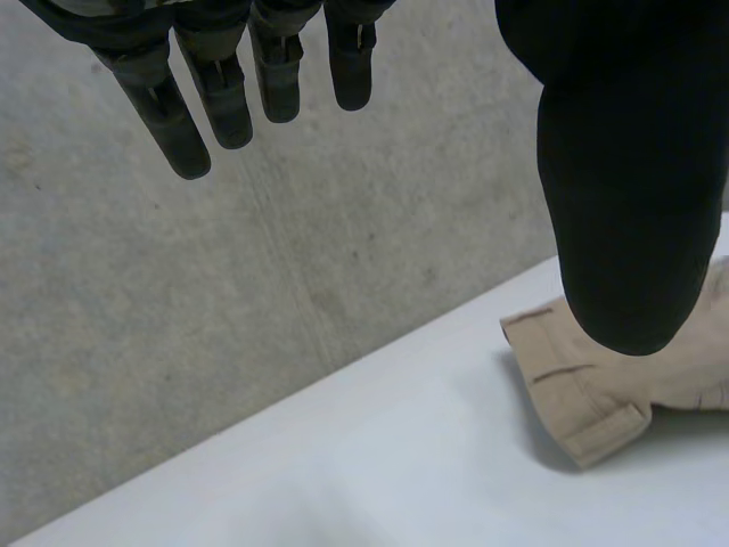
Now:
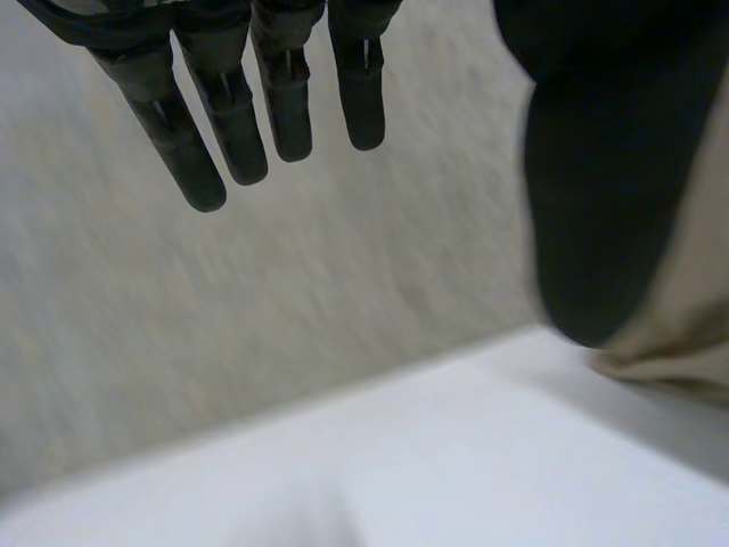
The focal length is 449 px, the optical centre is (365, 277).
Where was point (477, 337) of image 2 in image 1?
[395, 332]
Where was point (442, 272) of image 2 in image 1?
[354, 276]
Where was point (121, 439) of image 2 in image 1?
[36, 502]
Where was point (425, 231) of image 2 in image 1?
[332, 238]
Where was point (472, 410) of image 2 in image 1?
[394, 410]
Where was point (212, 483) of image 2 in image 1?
[146, 531]
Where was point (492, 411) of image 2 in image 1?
[413, 408]
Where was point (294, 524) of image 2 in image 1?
out of view
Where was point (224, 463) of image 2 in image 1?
[157, 506]
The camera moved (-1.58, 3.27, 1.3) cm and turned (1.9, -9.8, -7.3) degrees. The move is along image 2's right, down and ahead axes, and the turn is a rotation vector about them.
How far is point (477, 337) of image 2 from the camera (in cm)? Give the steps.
Match in image 1: (395, 332)
Lens distortion: small
Corrected for the turn = (395, 332) rotated by (-1.9, 9.8, 7.3) degrees = (465, 357)
Parallax in y = 357 - 337 = 20 px
Pixels from centre = 357 - 277 = 80 px
Depth = (focal length * move down - pixels from centre * move ahead) / parallax = (449 * 3.27 - 80 * 1.3) / 20 = (1468.23 - 104) / 20 = 1364.23 / 20 = 68.2 cm
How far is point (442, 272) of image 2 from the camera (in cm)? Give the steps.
Match in image 1: (354, 276)
Lens distortion: small
Corrected for the turn = (354, 276) rotated by (-1.9, 9.8, 7.3) degrees = (430, 294)
Parallax in y = 294 - 272 = 22 px
Pixels from centre = 294 - 277 = 17 px
Depth = (focal length * move down - pixels from centre * move ahead) / parallax = (449 * 3.27 - 17 * 1.3) / 22 = (1468.23 - 22.1) / 22 = 1446.13 / 22 = 65.7 cm
